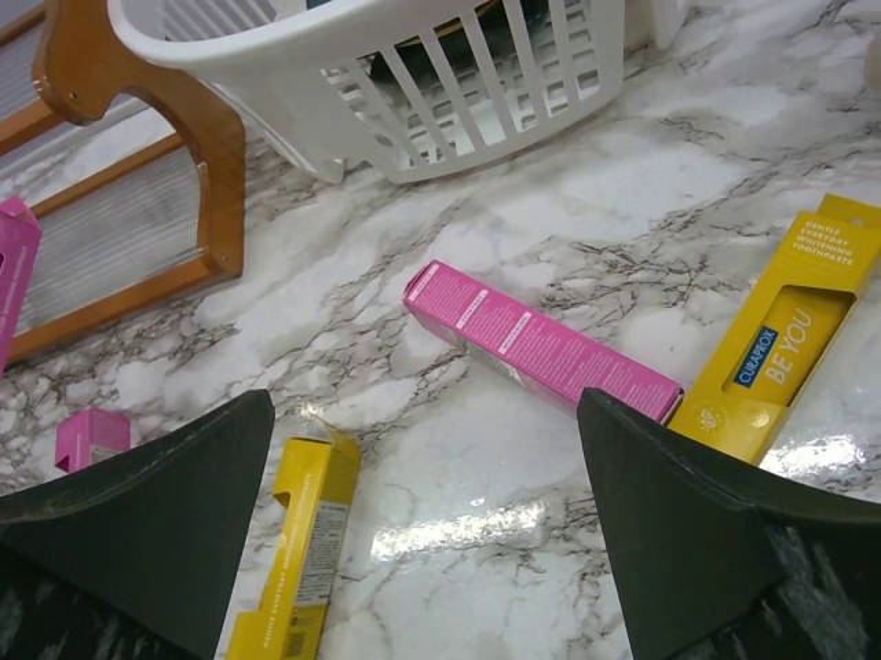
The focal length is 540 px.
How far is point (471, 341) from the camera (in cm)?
29.7
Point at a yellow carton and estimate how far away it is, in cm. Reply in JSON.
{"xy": [735, 409], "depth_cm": 23.6}
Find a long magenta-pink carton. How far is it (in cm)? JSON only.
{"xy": [19, 227], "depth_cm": 35.5}
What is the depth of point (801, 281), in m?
0.248
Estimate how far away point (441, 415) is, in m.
0.325
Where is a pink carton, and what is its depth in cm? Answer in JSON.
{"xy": [548, 358], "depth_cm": 27.5}
